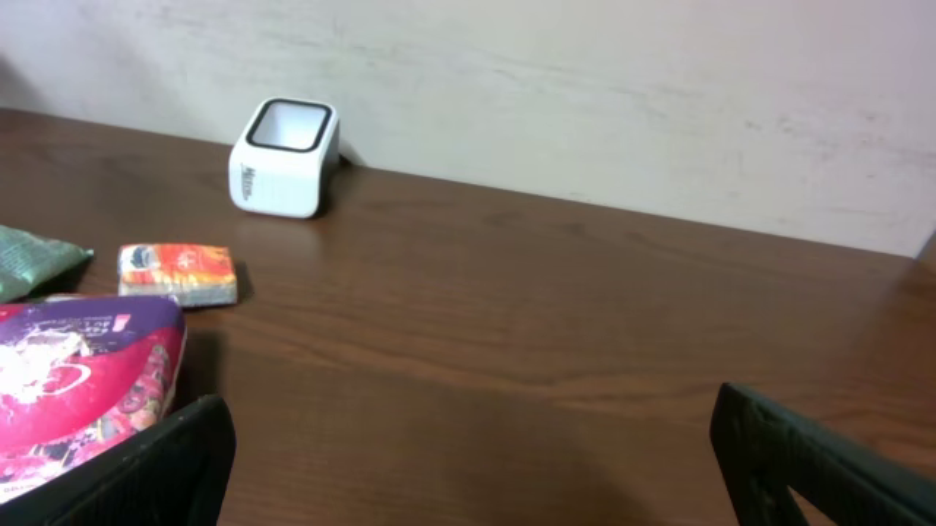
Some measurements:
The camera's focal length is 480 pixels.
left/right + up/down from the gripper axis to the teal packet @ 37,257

You'd move 29.5 cm to the left and 6.1 cm down.

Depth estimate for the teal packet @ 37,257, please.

Its depth is about 32.3 cm.

